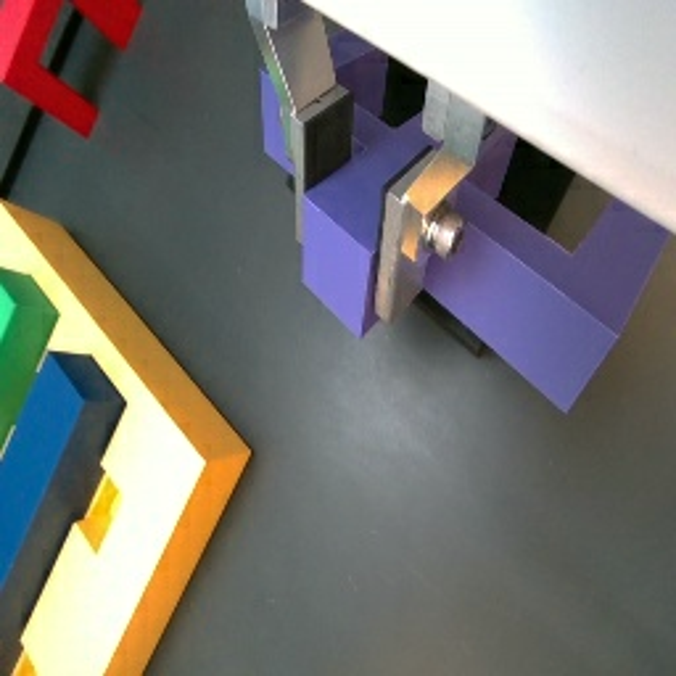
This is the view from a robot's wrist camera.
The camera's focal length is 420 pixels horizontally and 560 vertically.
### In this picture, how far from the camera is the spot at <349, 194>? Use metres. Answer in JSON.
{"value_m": 0.148}

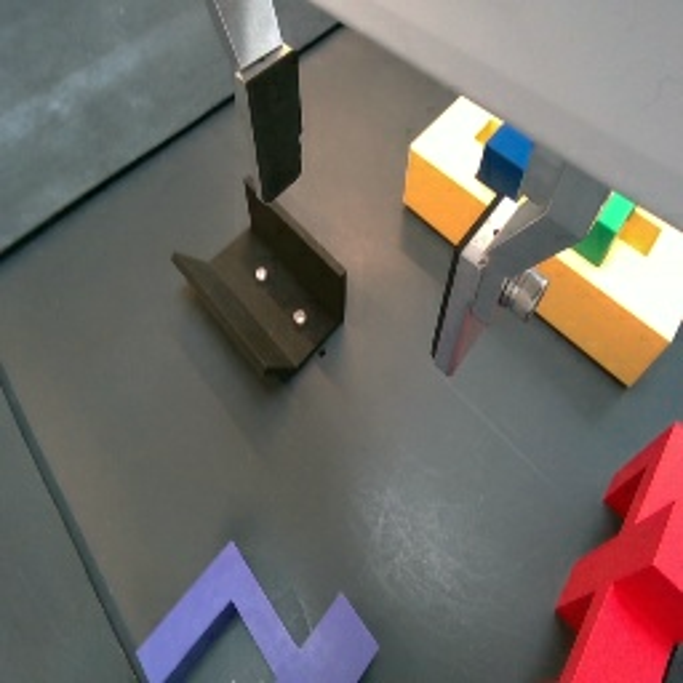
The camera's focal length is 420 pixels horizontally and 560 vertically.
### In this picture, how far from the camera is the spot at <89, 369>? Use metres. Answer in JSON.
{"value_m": 0.341}

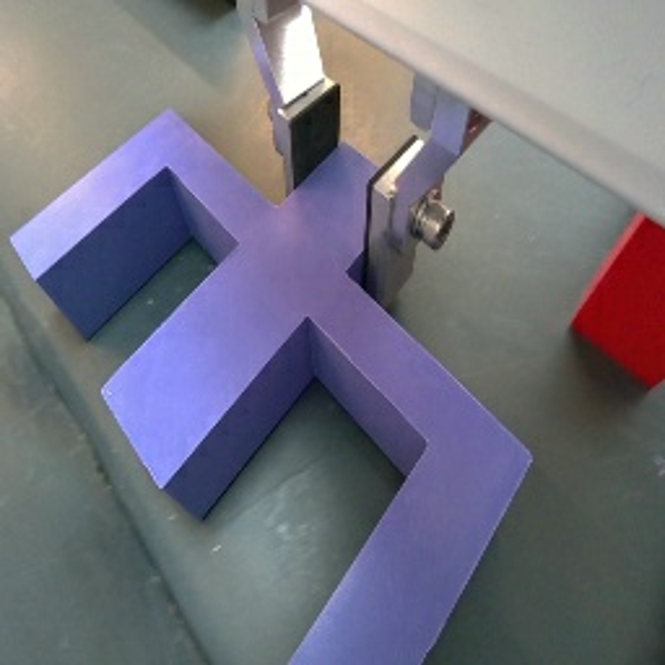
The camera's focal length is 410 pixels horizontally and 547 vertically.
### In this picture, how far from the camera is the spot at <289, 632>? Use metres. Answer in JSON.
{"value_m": 0.114}

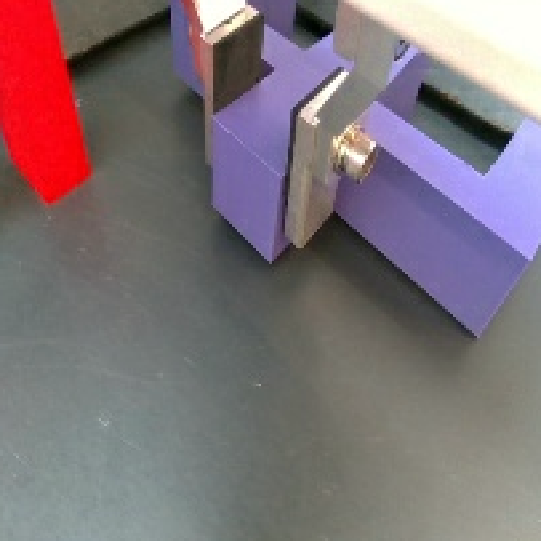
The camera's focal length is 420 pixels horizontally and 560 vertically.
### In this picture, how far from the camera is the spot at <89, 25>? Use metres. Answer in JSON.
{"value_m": 0.202}

